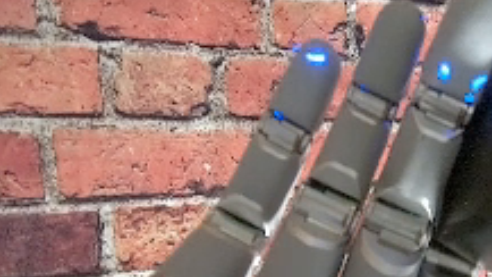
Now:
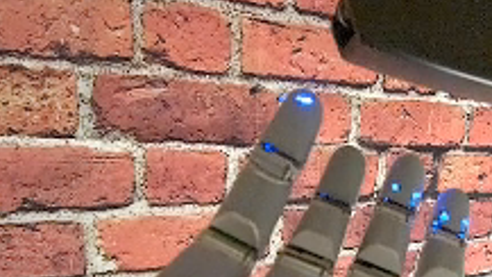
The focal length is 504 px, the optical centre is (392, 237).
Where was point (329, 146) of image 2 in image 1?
hidden
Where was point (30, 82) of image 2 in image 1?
[172, 219]
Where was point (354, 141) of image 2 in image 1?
hidden
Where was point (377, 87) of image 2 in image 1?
hidden
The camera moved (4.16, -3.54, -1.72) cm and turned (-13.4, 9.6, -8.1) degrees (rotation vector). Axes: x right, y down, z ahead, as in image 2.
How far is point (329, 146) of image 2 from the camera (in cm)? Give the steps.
In image 1: hidden, so can't triangulate
Estimated depth ≈ 64.1 cm
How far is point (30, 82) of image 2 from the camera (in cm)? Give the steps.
In image 1: (172, 219)
Lens distortion: small, but non-square pixels can throw off triangulation
Estimated depth ≈ 45.9 cm
